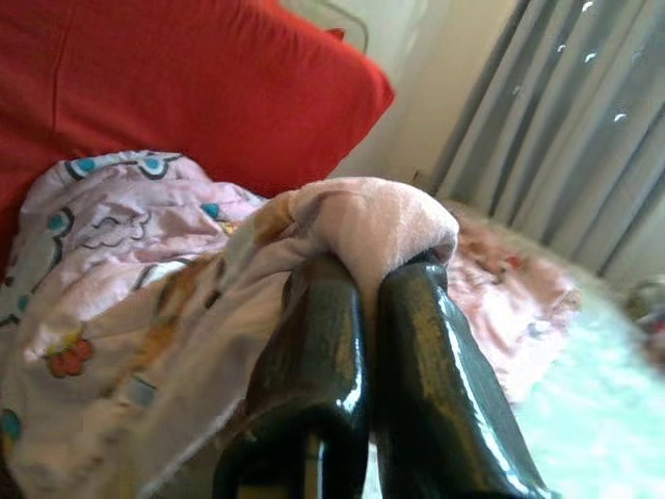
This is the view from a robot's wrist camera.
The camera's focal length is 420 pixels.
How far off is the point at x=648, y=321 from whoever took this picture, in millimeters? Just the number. 1135
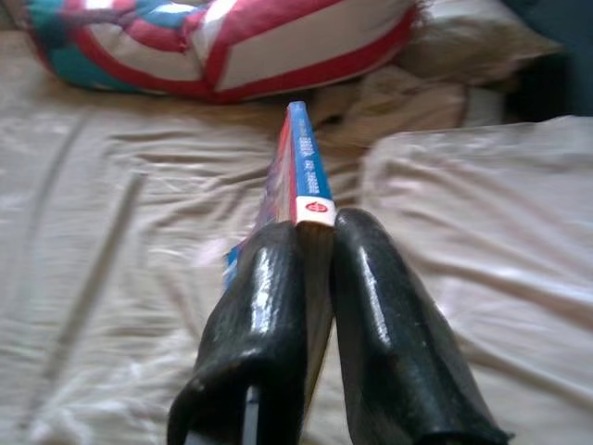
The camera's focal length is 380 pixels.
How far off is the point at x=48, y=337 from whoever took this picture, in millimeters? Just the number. 442
